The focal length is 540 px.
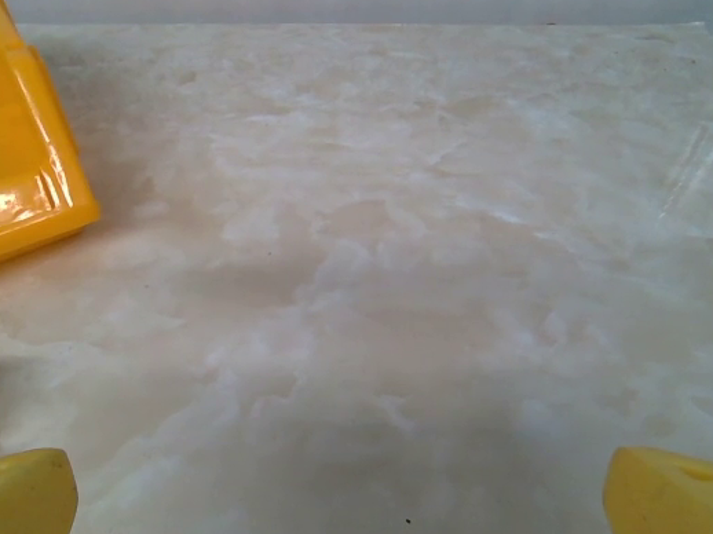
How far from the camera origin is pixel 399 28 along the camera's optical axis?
40.6 cm

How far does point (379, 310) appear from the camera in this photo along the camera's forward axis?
0.23m

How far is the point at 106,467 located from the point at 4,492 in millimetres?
117

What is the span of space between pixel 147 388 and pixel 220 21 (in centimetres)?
33.1

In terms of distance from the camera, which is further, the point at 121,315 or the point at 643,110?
the point at 643,110

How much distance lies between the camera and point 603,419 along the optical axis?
195 mm

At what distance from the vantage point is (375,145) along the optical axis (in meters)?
0.31

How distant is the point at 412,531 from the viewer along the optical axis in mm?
168

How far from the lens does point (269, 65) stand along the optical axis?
0.37 meters

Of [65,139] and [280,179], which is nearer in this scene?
[65,139]

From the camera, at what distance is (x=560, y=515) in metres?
0.17

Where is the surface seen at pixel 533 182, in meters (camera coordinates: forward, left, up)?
(0.285, -0.092, 0.044)

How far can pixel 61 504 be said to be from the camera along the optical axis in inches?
3.45

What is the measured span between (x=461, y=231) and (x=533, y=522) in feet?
0.43

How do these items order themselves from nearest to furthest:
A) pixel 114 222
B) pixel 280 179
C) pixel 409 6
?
1. pixel 114 222
2. pixel 280 179
3. pixel 409 6

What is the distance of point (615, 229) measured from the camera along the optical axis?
261 mm

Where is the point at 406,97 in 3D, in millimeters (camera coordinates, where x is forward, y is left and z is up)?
(341, -31, 106)

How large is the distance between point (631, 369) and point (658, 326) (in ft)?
0.09

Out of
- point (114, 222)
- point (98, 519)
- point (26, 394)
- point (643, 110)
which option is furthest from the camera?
point (643, 110)

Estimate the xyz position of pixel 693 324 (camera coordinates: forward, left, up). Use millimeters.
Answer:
(224, -137, -23)

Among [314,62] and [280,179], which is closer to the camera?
[280,179]

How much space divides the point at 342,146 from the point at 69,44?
0.24m

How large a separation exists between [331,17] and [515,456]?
14.06 inches
